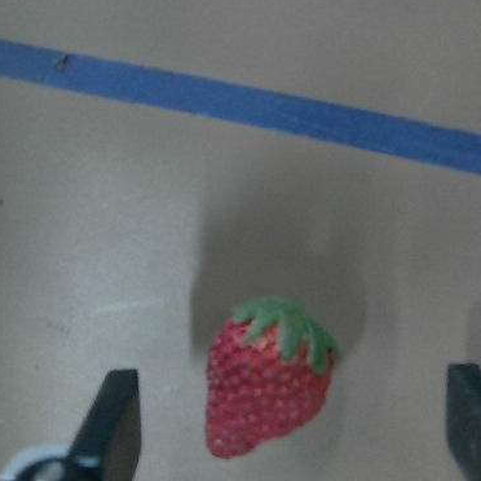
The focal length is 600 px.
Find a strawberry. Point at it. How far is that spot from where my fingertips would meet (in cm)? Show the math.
Where the fingertips would meet: at (290, 388), depth ≈ 16.0 cm
Strawberry: at (273, 357), depth ≈ 13.6 cm
Ahead = object depth - fingertip depth = 13.6 - 16.0 = -2.4 cm
Right of the fingertips ≈ -0.6 cm
Down from the fingertips ≈ -1.6 cm
Straight-line distance = √(ahead² + right² + down²) = √((-2.4)² + (-0.6)² + (-1.6)²) = 2.9 cm
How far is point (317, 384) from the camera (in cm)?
13.9
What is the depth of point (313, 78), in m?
0.153
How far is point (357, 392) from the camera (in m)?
0.163
